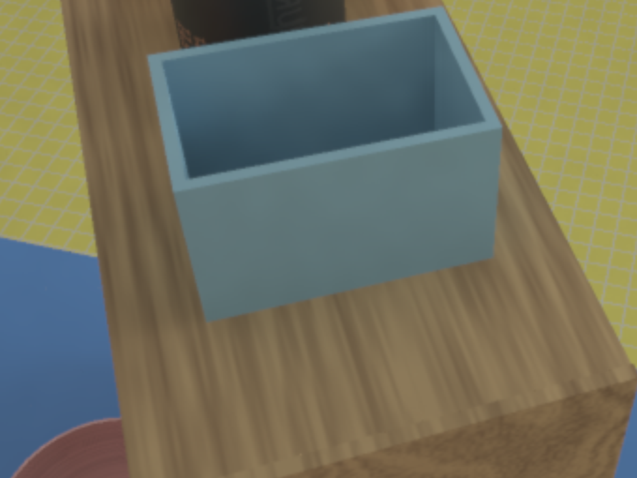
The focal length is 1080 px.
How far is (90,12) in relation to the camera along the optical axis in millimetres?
541

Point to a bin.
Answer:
(338, 195)

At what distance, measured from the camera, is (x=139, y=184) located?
0.461 metres

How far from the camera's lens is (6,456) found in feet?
3.692

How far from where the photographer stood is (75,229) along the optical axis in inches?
94.12

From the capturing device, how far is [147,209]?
45.2cm

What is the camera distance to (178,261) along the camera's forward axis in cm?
43.2
